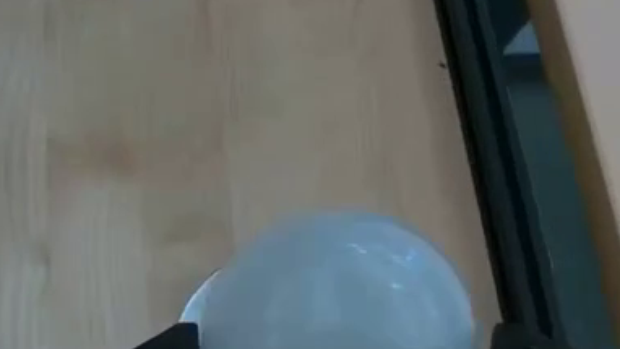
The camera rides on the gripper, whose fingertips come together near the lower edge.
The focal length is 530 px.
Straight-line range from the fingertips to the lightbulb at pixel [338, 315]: 0.6 centimeters.
